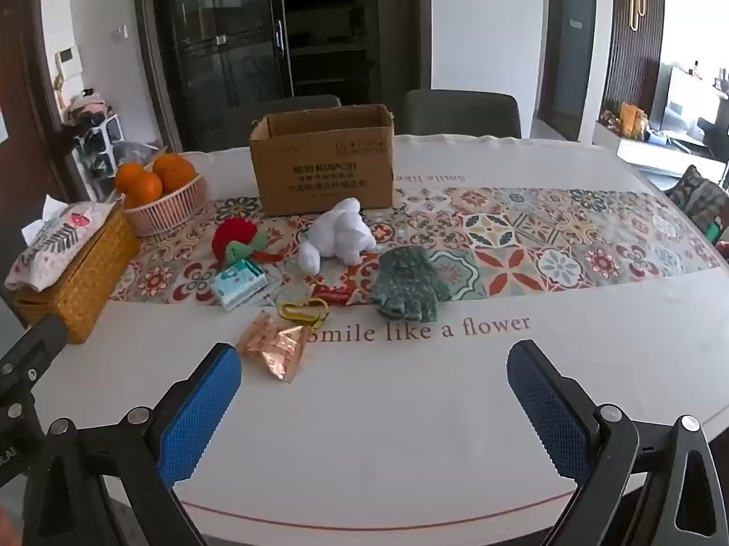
A grasp on the green knitted glove at column 409, row 288 requires a jaw opening of about 9.2 cm.
The vector from the green knitted glove at column 409, row 288 to the cardboard box at column 316, row 158 has a length of 26.0 cm.
